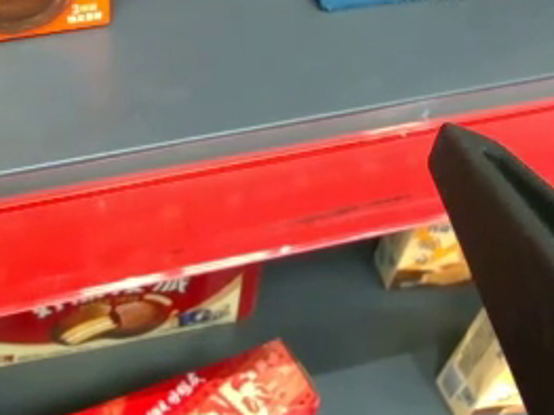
- spatial distance the surface at column 523, row 266 to the surface at column 215, row 169: 15 centimetres
- excess range of the surface at column 279, row 310 relative to the surface at column 30, row 45: 45 centimetres
- the surface at column 523, row 266 distance from lens: 11 centimetres
- farther target (the surface at column 367, row 384, the surface at column 220, row 184): the surface at column 367, row 384
- camera-to-surface at column 215, row 169 distance: 24 centimetres
- depth reading for the surface at column 220, row 62: 27 centimetres
